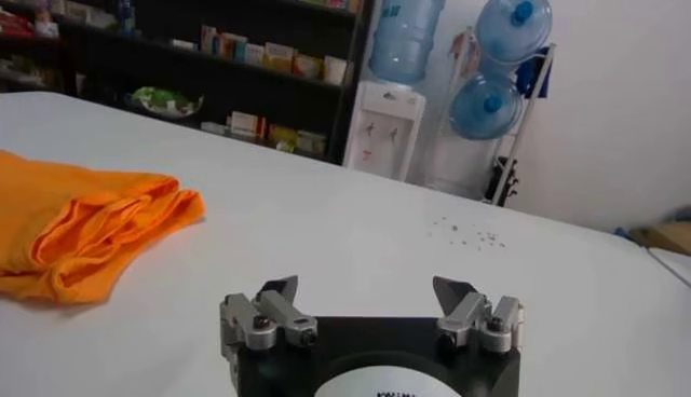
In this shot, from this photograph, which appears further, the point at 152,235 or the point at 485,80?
the point at 485,80

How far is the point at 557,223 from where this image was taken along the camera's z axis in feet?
2.08

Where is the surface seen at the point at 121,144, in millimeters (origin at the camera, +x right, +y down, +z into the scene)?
(-365, -89, 561)

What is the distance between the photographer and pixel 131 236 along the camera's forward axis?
322mm

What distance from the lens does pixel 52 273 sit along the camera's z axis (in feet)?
0.81

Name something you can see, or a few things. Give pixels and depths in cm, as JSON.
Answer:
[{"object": "shirt", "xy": [81, 220], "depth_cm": 29.4}]

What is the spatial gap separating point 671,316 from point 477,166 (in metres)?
1.59

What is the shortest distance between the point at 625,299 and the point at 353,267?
346mm

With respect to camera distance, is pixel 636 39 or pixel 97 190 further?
pixel 636 39

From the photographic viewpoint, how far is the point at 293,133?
1910mm

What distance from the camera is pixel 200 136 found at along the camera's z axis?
0.68 metres

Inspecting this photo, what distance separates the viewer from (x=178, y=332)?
0.26 m

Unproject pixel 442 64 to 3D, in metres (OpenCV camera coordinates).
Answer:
(0.467, -0.685, 1.776)

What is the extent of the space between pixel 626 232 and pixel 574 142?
615mm

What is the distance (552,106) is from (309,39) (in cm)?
128.7

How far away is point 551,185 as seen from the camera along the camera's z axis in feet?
6.31

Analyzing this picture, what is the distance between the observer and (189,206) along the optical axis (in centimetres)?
38.9

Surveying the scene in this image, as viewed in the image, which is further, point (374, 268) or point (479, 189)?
point (479, 189)
